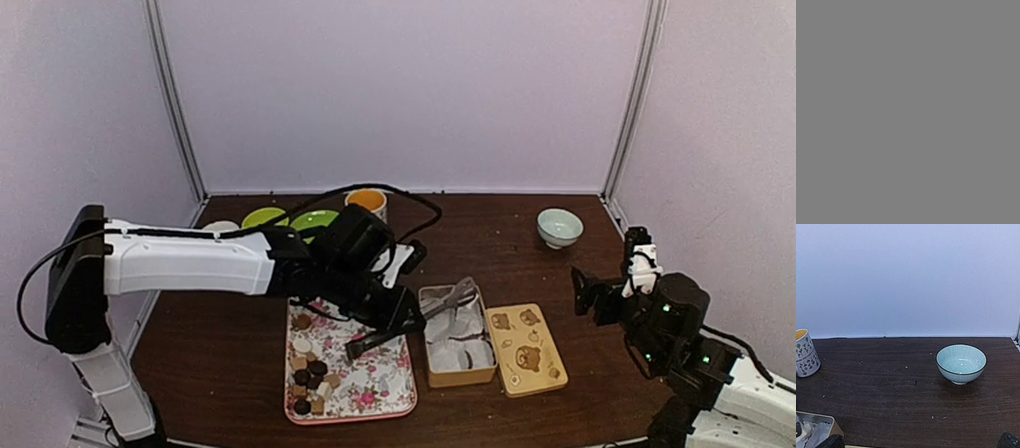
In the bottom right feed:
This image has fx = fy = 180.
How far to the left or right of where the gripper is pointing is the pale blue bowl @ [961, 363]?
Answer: 10.2 centimetres right
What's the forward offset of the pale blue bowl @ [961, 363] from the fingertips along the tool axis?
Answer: 31.1 centimetres
